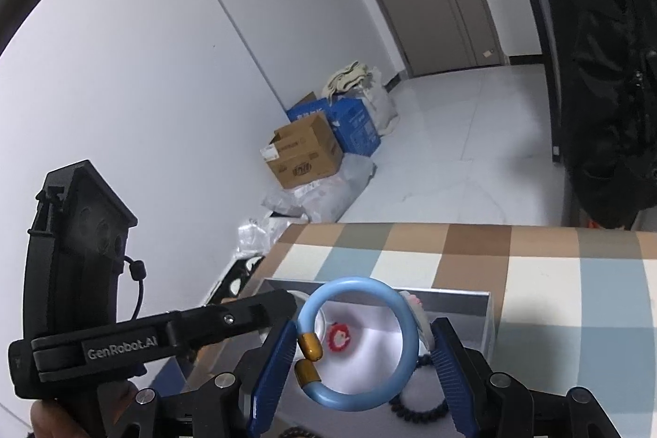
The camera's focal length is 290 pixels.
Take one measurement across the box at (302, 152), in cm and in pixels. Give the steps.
Real span ≈ 29.0 cm
Edges: (270, 168), (334, 137)
Span in pixels = sqrt((334 - 270)^2 + (168 - 137)^2) = 71 px
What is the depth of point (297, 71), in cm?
127.5
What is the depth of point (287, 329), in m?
0.11
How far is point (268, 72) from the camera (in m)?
1.12
